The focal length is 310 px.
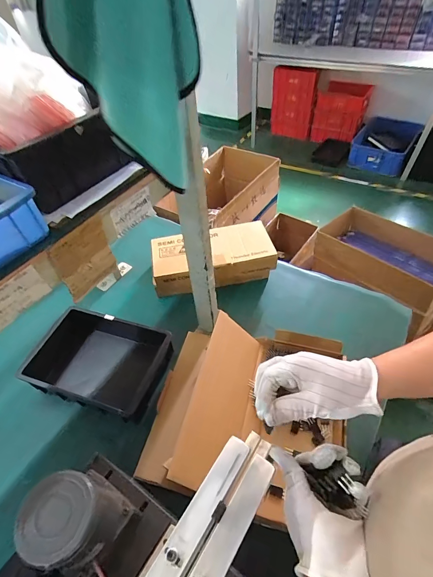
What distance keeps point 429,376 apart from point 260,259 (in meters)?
0.52

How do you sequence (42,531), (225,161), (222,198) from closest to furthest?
(42,531) → (225,161) → (222,198)

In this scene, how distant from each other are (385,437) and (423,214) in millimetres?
2303

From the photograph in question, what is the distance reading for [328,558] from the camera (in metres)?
0.29

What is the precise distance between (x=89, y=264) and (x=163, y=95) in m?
0.23

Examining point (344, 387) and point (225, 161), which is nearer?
point (344, 387)

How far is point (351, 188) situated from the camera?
8.066 ft

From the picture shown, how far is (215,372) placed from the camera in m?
0.67

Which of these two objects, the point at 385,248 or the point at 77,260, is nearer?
the point at 77,260

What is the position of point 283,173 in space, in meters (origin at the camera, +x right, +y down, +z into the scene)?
(0.542, -0.935, 2.502)

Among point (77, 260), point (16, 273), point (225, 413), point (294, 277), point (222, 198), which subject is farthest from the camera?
point (222, 198)

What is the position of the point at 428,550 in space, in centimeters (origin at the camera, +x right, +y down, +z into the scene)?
(16.7, 20.6, 24.2)

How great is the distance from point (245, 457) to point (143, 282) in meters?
0.75

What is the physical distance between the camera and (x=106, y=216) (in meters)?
0.43

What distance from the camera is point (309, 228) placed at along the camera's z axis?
1.72 metres

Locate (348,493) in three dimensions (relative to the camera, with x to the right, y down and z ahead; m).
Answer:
(0.142, 0.221, 0.331)

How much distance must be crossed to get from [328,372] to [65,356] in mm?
694

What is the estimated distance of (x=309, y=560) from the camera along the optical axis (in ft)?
0.97

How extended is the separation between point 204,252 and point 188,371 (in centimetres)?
28.0

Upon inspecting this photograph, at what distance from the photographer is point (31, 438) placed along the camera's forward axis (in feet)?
2.67

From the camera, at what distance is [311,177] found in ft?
8.75

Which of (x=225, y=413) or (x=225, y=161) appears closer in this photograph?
(x=225, y=413)

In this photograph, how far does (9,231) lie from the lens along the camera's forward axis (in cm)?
33.4
